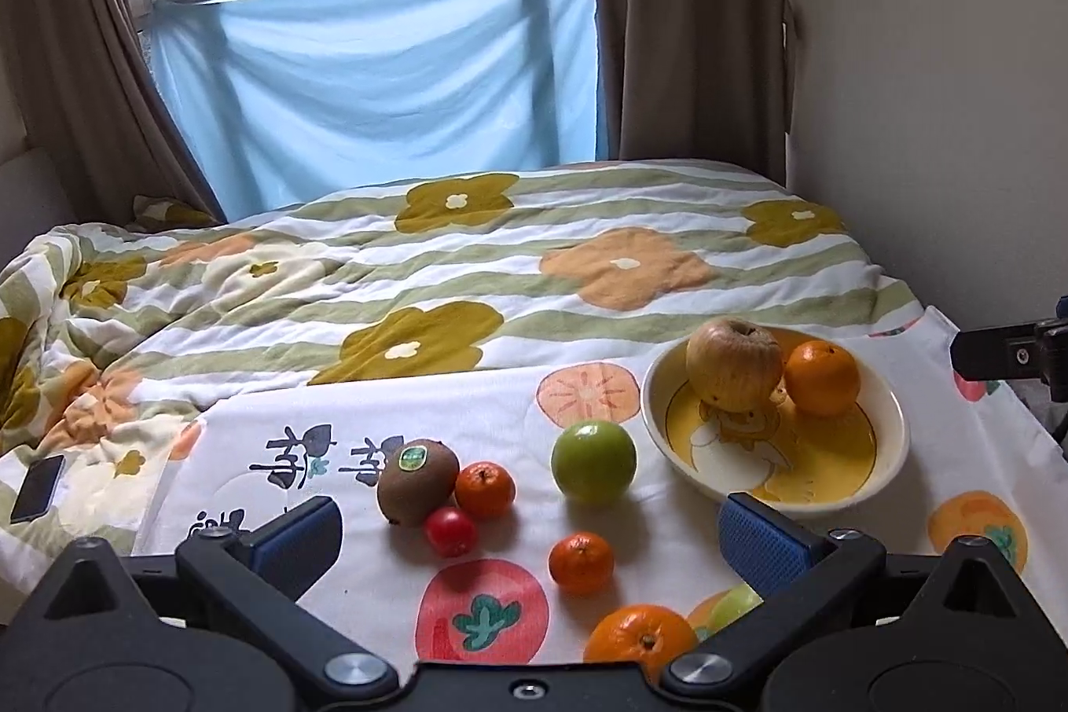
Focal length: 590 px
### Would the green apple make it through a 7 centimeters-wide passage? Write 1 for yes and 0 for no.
1

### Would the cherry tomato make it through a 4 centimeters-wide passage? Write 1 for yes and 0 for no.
1

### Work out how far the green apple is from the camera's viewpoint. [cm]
35.2 centimeters

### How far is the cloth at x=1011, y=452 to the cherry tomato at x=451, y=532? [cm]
41.3 centimeters

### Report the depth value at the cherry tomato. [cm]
33.9 centimeters

